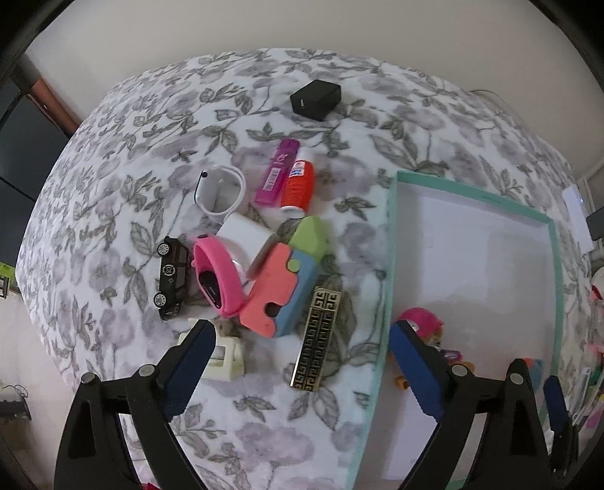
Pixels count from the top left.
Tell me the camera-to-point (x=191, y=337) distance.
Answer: 89 millimeters
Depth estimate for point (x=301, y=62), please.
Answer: 289 millimeters
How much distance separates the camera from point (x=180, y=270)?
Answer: 184 millimeters
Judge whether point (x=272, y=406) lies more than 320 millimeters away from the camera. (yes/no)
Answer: no
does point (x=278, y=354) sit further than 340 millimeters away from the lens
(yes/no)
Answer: no
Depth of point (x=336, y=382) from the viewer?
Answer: 171 millimeters
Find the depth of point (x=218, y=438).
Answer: 160 millimeters
